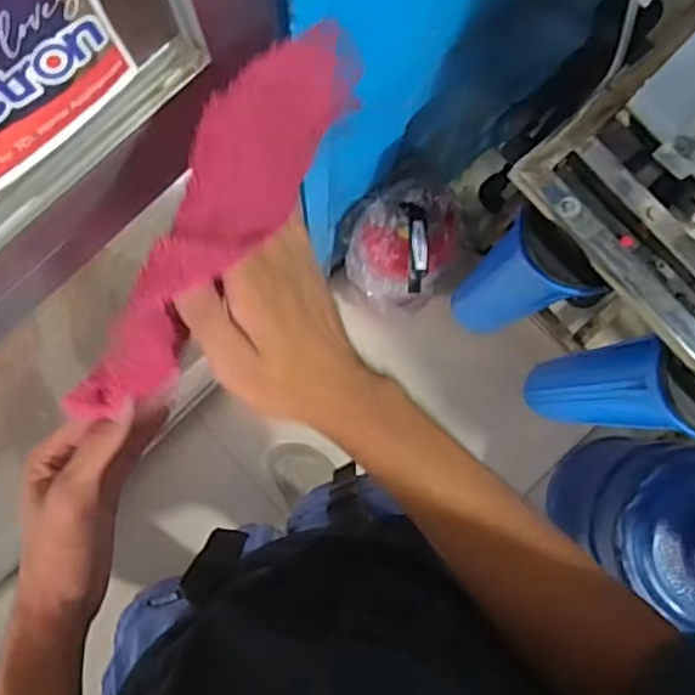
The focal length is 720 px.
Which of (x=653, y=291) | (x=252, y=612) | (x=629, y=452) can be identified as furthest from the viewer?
(x=629, y=452)

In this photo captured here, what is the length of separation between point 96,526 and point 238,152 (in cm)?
21.9

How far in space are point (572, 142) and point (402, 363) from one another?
2.390 feet

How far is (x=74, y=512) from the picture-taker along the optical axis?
14.97 inches

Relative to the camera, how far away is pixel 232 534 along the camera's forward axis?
0.64 meters

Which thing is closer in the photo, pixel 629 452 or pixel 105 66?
pixel 105 66

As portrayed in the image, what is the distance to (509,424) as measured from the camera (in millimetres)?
1341

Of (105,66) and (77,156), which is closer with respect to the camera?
(105,66)

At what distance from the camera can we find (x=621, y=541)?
1.02m

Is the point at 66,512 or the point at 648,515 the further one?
the point at 648,515

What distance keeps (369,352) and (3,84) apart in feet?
3.63

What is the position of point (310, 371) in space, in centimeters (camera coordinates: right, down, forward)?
(-1.9, 1.2, 37.0)

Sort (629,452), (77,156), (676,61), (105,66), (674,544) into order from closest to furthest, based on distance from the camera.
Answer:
(105,66) < (77,156) < (676,61) < (674,544) < (629,452)

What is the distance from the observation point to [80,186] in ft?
1.23

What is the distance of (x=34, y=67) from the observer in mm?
281

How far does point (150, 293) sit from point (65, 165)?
0.300ft

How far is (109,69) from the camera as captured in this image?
308 mm

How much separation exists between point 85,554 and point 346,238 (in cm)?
74.5

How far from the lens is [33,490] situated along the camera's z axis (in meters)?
0.39

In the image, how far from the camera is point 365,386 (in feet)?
1.27

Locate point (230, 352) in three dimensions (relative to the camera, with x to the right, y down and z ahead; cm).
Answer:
(-5.7, 0.2, 34.8)

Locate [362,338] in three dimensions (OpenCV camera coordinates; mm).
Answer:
(28, -18, 1359)

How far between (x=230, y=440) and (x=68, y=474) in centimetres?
95.0
